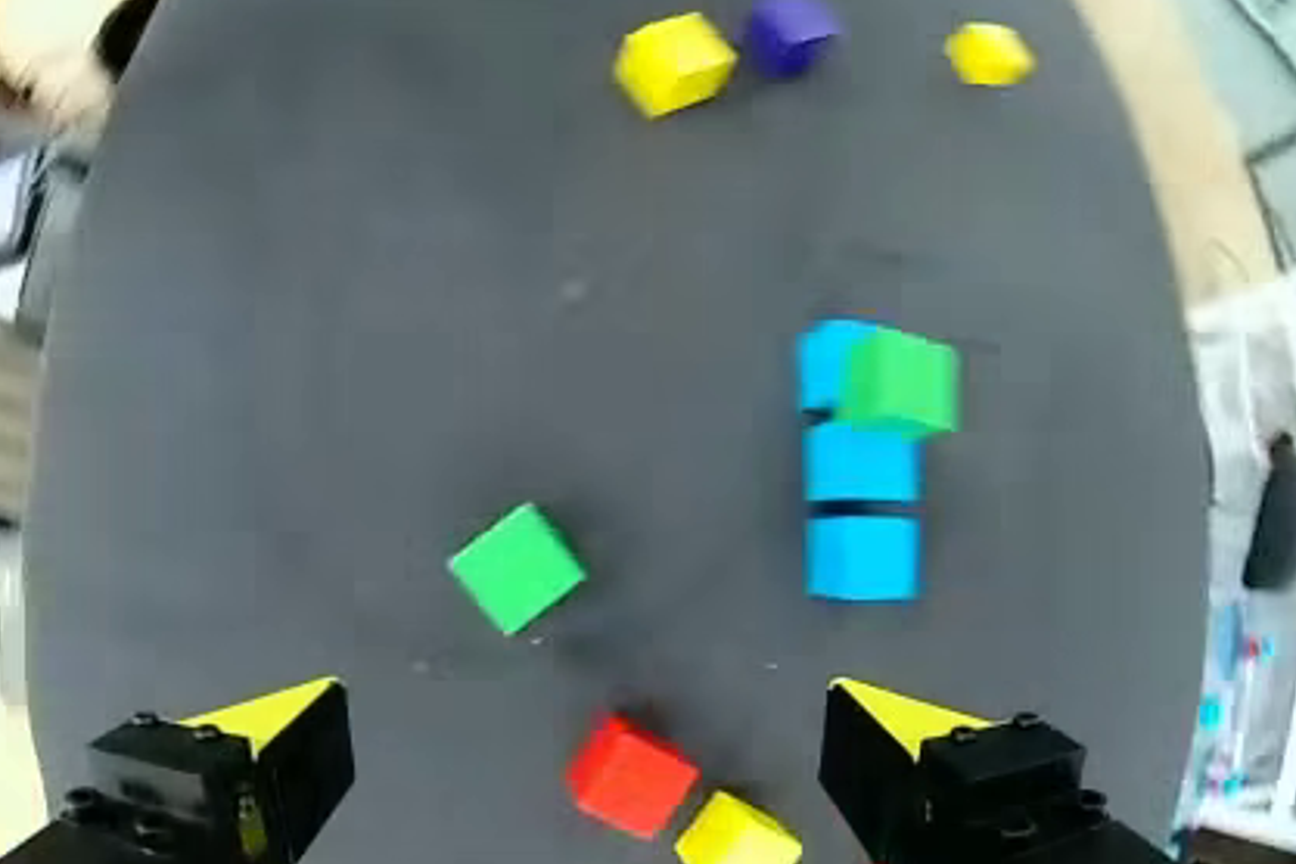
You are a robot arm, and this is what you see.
Compared with the placed yellow cube at (x=986, y=54), does the green cube at (x=517, y=567) need the focus ring turned more toward minimum focus?

yes

Name the side of the green cube at (x=517, y=567) where the placed yellow cube at (x=986, y=54) is, right or left.

right

With equal real widths, which would appear wider in the image: the green cube at (x=517, y=567) or the placed yellow cube at (x=986, y=54)?

the green cube

If the gripper drifted off the placed yellow cube at (x=986, y=54) and ended up over the green cube at (x=517, y=567), which way did it drift, left or right?

left

If objects in the photo were listed from top to bottom, which of the placed yellow cube at (x=986, y=54) or the green cube at (x=517, y=567) would come earlier?

the placed yellow cube

